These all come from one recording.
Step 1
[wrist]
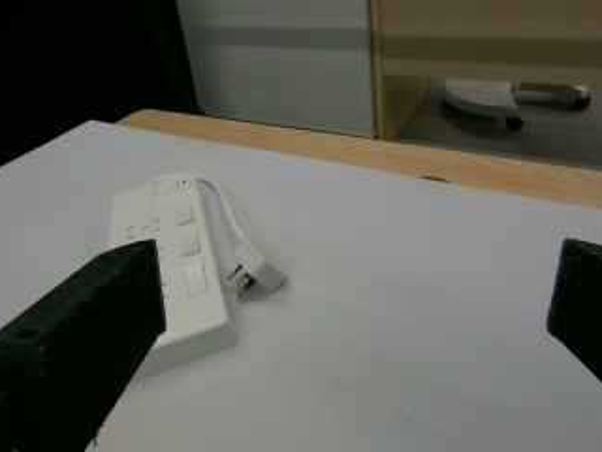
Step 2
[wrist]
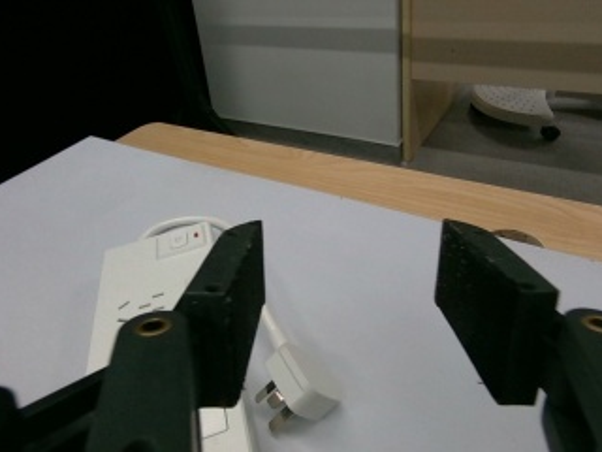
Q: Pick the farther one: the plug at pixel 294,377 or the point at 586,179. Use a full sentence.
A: Measured from the camera, the farther of the plug at pixel 294,377 and the point at 586,179 is the point at 586,179.
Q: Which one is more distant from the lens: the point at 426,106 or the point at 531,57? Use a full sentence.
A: Of the point at 426,106 and the point at 531,57, the more remote from the camera is the point at 426,106.
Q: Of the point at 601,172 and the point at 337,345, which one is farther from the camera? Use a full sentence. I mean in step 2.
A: For the point at 337,345 versus the point at 601,172, the deeper object is the point at 601,172.
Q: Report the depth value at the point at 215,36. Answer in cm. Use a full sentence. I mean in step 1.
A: The camera sees the point at 215,36 at a depth of 168.0cm.
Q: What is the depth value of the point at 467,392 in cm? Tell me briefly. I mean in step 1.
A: The scene depth at the point at 467,392 is 23.1cm.
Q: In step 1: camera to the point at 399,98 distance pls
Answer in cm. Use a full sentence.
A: Along the camera's viewing axis, the point at 399,98 is 165.3cm out.
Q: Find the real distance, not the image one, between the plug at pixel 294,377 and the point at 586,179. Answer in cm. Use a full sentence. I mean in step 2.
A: Going straight from the plug at pixel 294,377 to the point at 586,179 covers 143.5cm.
